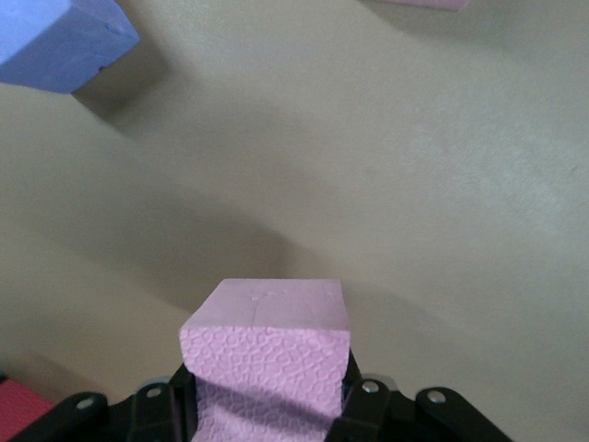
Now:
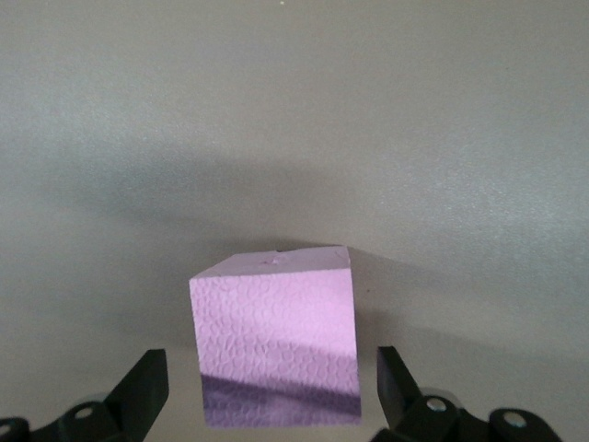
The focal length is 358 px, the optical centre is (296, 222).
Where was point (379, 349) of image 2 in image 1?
on the gripper
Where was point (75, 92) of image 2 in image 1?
out of view
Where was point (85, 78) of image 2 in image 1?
out of view
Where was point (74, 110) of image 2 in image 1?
out of view
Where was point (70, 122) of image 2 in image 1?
out of view
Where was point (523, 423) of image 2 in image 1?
on the gripper
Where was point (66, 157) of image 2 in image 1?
out of view
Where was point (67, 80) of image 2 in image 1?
out of view
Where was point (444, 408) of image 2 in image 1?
on the gripper
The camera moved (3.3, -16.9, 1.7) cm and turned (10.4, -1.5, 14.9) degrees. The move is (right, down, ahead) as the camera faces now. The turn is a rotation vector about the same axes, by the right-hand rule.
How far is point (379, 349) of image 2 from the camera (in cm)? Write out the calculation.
Match in image 1: it moves with the camera, so can't triangulate
Depth ≈ 14.4 cm
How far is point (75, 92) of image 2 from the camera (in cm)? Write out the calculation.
Match in image 1: out of view, so can't triangulate
Depth ≈ 19.3 cm
